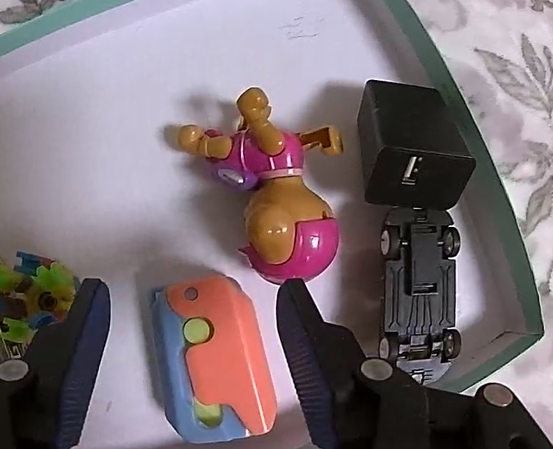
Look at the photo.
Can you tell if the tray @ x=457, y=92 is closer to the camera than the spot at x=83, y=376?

no

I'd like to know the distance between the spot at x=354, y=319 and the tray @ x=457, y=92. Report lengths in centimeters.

About 11.2 centimeters, straight-line.

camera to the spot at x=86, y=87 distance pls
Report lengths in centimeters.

The depth is 19.3 centimeters.

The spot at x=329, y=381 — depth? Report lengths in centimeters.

It's about 8.3 centimeters away.

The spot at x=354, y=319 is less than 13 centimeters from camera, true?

no

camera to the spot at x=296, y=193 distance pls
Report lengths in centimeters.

About 15.9 centimeters.

